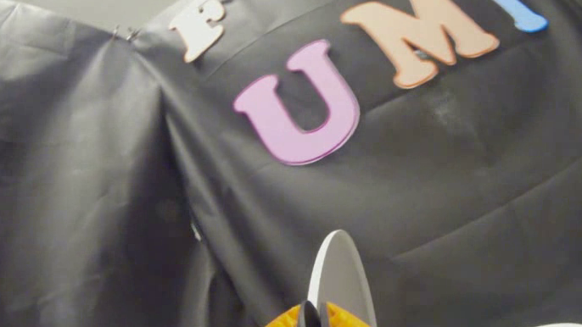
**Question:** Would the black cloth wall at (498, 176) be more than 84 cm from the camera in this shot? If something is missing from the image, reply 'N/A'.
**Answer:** No

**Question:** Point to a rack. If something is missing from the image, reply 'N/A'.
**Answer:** N/A

